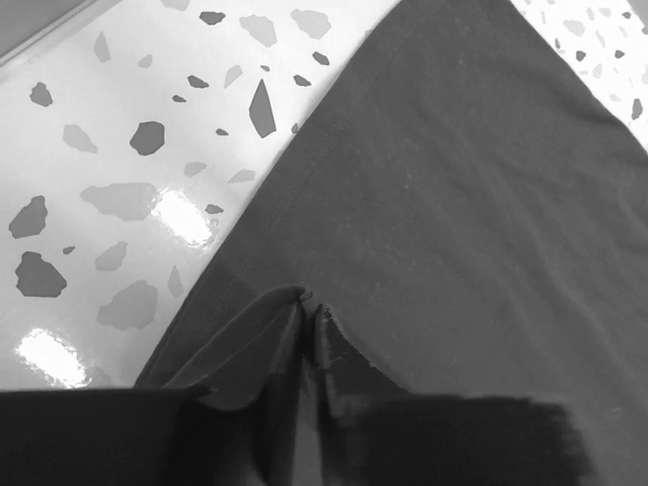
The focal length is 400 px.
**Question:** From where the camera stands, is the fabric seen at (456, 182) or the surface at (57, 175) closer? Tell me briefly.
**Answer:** The nearer one is the surface at (57, 175).

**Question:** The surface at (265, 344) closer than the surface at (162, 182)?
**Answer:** yes

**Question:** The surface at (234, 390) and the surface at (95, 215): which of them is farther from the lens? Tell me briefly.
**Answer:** I'd go with the surface at (95, 215).

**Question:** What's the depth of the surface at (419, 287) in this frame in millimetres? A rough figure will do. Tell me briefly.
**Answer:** About 239 mm from the camera.

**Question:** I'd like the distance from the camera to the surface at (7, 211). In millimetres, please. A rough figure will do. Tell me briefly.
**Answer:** It's about 173 mm away.

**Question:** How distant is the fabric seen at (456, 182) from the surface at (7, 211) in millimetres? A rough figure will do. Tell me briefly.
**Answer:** Roughly 241 mm.

